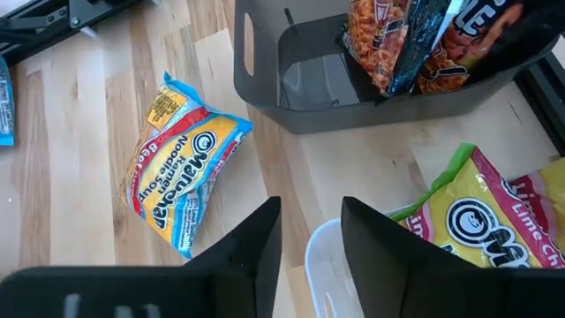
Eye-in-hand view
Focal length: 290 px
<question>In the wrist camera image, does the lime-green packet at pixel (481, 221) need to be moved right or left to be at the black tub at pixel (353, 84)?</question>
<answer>left</answer>
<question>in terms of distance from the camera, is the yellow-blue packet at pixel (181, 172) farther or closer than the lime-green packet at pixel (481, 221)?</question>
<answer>farther</answer>
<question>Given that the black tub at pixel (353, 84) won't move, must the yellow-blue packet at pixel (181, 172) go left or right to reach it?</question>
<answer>right</answer>
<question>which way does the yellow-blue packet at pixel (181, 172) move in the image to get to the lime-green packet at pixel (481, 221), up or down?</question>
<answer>down</answer>
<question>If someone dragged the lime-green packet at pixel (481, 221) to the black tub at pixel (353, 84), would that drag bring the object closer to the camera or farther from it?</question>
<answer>farther</answer>
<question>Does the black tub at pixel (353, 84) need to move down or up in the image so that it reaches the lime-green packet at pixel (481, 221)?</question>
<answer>down</answer>
